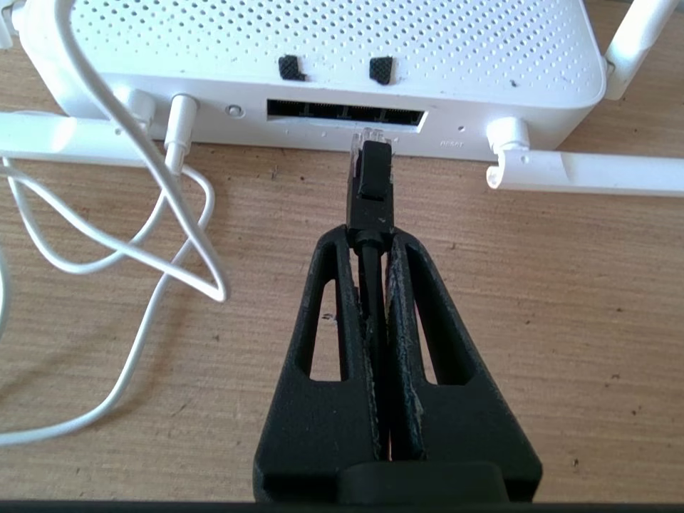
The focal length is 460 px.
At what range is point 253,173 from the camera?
0.561 ft

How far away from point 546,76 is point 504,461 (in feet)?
0.456

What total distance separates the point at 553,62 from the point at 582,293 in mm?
83

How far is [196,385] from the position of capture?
0.453ft

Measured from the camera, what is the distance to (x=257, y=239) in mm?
161

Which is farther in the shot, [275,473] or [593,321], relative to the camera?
[593,321]

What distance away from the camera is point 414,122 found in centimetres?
16.8

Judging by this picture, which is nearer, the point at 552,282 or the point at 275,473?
the point at 275,473

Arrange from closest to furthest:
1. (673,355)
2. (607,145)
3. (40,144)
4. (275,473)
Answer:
(275,473), (40,144), (673,355), (607,145)

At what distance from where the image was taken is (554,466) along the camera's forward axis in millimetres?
143

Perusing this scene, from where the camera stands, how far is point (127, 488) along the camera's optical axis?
0.125 meters

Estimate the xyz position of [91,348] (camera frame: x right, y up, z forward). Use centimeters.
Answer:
(-7.6, -2.8, 13.8)

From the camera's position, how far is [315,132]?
168 millimetres

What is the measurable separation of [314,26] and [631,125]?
0.147 meters

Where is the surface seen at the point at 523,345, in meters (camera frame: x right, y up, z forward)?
(0.061, -0.030, 0.159)

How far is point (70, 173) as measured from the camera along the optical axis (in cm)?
16.1

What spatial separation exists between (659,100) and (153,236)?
22.9cm

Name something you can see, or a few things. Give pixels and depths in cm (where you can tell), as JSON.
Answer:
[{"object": "ethernet cable", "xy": [370, 179]}, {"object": "router", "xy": [313, 43], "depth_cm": 15.5}]
